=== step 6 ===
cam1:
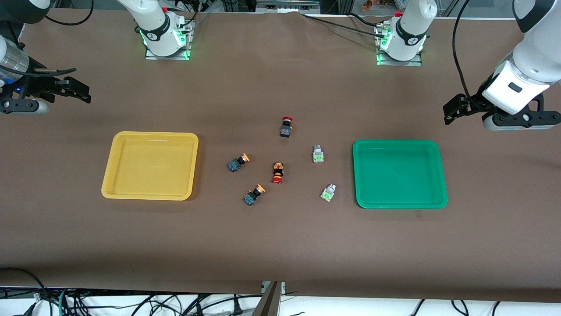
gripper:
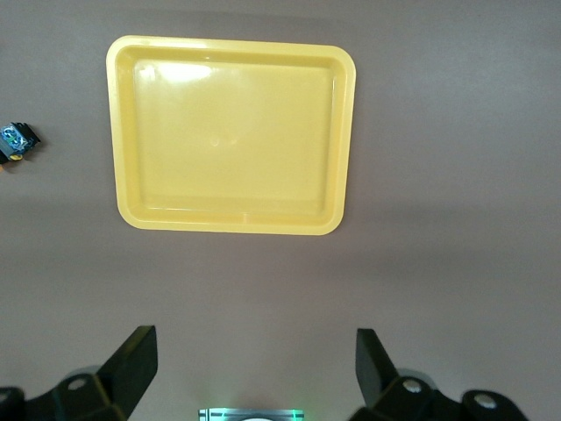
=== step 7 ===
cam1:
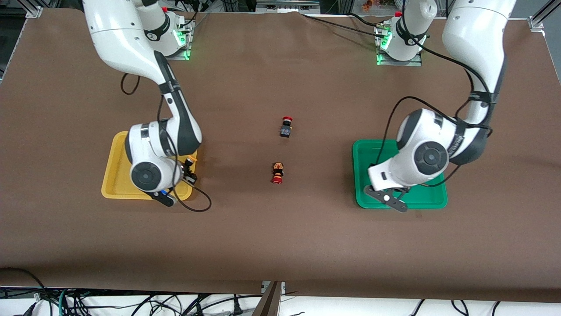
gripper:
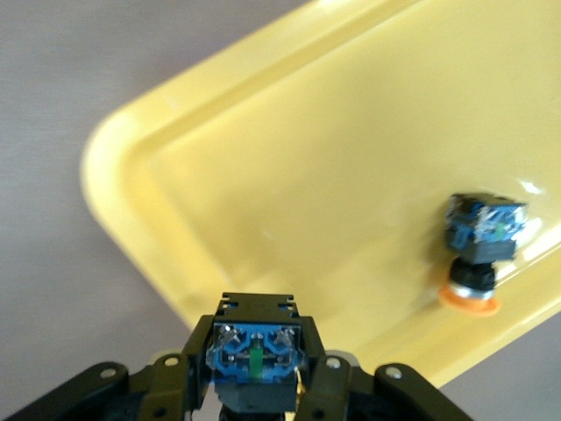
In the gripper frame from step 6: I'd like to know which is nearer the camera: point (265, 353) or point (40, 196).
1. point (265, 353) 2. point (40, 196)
2.
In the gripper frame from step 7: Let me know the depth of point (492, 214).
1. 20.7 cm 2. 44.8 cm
1.
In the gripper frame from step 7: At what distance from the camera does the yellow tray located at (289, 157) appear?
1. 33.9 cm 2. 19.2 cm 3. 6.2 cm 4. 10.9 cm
2.
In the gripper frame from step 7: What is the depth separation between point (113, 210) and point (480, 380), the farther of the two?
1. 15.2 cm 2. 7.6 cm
1.
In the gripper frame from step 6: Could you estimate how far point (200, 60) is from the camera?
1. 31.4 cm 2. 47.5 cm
2.
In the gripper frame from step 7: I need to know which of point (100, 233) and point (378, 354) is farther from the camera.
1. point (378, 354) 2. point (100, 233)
1.
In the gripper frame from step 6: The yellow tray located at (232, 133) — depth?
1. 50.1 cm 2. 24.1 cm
1.
